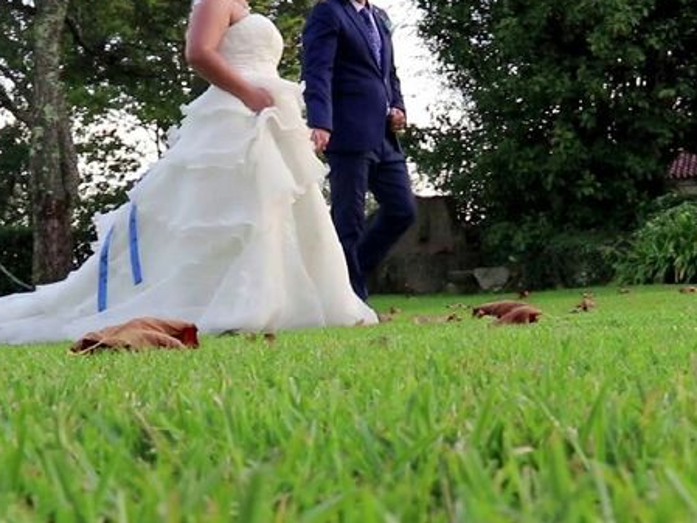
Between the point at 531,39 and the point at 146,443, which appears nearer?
the point at 146,443

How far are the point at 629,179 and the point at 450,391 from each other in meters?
14.9

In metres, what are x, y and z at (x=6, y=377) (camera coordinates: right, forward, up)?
(-0.80, 2.61, -0.27)

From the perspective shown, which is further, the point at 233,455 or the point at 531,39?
the point at 531,39

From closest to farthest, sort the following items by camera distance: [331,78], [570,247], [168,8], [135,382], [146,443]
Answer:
[146,443], [135,382], [331,78], [570,247], [168,8]

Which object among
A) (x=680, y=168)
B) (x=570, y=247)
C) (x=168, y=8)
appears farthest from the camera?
(x=680, y=168)

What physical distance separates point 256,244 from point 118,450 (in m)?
4.78

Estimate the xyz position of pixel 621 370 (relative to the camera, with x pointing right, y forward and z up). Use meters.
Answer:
(0.55, 2.26, -0.22)

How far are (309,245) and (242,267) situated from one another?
2.01 ft

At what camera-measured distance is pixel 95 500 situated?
102 cm

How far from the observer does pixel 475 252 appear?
17.6m

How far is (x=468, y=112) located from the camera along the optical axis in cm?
1836

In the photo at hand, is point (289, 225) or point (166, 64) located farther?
point (166, 64)

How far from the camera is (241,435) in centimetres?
150

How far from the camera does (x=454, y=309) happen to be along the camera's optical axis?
32.6 ft

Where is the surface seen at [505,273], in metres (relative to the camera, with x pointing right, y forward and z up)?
(2.25, 16.08, -0.18)

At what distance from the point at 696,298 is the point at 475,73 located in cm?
966

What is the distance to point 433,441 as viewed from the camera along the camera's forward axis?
1354mm

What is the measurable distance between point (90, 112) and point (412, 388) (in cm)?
3360

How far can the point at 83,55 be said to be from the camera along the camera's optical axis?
2269cm

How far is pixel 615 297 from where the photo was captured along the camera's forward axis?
35.5ft

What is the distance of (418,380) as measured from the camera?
6.91 feet

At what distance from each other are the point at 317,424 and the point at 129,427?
0.27 metres
